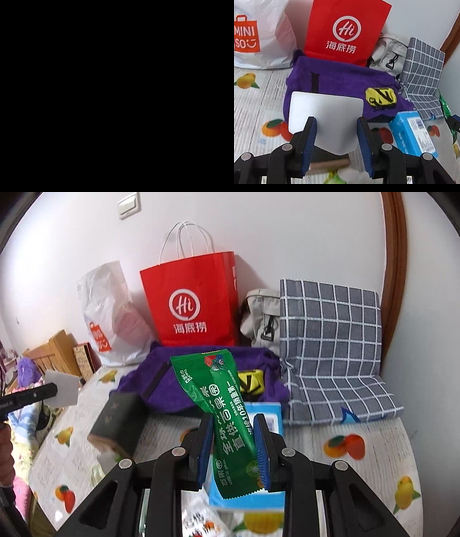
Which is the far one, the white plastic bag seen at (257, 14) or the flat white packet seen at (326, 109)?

The farther one is the white plastic bag.

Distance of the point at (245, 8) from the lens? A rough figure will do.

It's 20cm away.

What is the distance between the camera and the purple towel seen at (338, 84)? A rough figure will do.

43cm or so.

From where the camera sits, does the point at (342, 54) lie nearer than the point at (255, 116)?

No

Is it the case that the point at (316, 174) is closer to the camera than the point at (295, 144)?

No

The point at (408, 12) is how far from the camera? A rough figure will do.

It's about 48cm away.

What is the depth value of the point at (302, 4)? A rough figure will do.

It's roughly 39cm from the lens.

